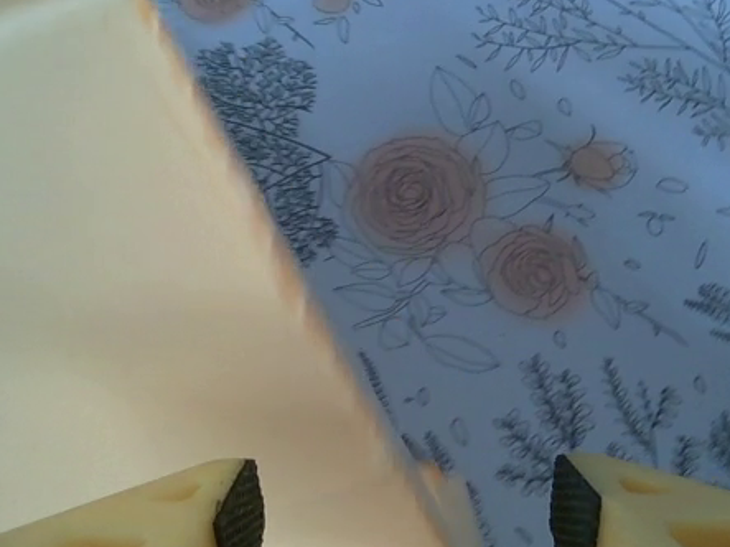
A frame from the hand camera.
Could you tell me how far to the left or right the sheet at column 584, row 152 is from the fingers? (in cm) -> 5.5 centimetres to the right
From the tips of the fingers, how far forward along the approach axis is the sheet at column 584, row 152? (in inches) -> 4.6 inches
